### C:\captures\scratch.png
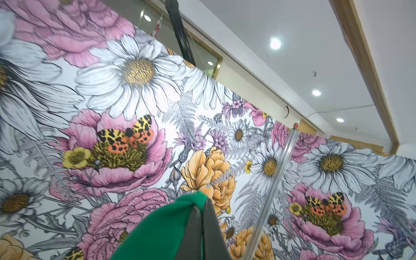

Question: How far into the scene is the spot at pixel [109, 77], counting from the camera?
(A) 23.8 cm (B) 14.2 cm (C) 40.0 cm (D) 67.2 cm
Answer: (C)

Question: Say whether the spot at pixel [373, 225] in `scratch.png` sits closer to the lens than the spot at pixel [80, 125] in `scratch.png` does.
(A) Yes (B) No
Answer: (B)

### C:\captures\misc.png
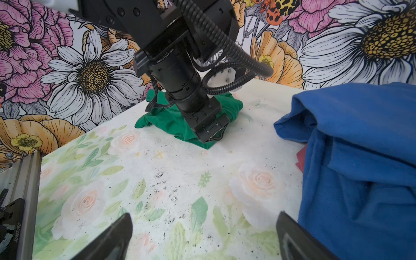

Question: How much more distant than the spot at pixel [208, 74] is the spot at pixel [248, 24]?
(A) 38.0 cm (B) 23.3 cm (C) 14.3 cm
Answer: (B)

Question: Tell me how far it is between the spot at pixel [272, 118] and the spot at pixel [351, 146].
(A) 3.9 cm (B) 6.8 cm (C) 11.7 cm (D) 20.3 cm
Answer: (D)

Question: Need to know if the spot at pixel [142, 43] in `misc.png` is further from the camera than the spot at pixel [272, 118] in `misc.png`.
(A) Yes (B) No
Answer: (B)

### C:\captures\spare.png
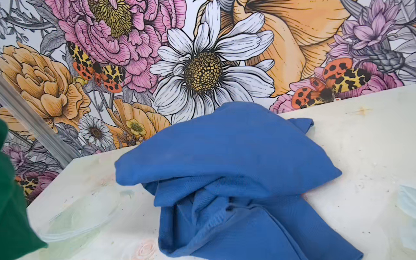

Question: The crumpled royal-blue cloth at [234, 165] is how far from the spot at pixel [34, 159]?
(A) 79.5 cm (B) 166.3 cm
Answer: (A)

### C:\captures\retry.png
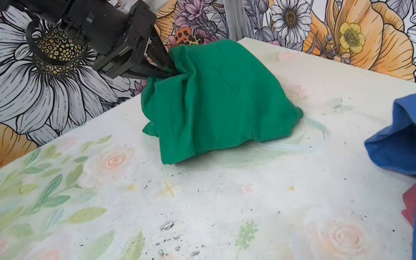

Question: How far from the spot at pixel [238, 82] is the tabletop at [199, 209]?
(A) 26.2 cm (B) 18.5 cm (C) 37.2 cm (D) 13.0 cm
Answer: (B)

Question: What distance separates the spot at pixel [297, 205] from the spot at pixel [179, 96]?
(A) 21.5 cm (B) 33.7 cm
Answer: (A)

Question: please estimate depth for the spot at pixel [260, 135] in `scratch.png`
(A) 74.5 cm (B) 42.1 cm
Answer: (A)

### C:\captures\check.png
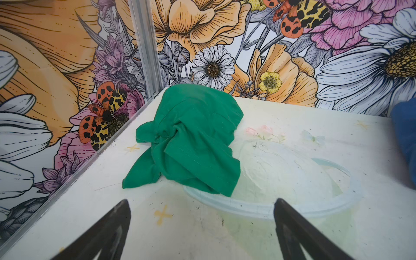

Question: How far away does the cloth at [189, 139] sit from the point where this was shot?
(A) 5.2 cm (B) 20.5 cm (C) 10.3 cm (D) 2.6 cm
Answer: (B)

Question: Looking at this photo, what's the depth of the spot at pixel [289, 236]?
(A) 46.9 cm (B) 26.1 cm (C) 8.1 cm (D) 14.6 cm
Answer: (C)

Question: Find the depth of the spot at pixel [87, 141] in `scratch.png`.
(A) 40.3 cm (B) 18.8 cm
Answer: (A)

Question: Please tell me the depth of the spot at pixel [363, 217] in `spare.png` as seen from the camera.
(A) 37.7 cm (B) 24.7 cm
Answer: (B)

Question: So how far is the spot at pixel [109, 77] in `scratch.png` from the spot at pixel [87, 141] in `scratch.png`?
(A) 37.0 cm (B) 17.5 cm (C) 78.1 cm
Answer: (B)

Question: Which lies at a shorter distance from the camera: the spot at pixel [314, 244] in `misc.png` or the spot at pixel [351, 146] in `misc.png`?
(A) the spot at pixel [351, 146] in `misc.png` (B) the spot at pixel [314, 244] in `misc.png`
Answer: (B)

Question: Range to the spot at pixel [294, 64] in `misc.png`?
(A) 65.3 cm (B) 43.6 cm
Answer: (B)

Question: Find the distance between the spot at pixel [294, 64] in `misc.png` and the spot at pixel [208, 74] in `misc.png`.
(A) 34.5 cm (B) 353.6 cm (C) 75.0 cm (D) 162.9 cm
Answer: (A)

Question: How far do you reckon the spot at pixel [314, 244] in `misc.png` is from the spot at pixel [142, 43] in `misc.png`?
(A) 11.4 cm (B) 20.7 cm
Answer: (B)

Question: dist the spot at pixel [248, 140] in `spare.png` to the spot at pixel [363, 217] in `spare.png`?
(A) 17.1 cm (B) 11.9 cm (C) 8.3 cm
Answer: (A)

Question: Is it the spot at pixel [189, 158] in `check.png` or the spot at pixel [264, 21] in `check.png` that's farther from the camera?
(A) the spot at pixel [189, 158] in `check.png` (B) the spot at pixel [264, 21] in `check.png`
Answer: (B)

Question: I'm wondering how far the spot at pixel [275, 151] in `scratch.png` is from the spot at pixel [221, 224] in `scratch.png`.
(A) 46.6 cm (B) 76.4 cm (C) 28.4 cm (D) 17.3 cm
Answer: (A)

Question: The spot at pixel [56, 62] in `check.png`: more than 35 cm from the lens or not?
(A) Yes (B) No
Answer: (B)

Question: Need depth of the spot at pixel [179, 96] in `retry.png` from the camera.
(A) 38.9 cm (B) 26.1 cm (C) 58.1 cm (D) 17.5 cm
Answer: (A)

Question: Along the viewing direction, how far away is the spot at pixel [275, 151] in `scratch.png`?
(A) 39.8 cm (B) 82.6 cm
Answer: (B)

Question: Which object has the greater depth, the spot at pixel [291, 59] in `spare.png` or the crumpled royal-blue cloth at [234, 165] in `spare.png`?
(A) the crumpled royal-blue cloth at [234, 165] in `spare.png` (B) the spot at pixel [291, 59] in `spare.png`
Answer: (B)

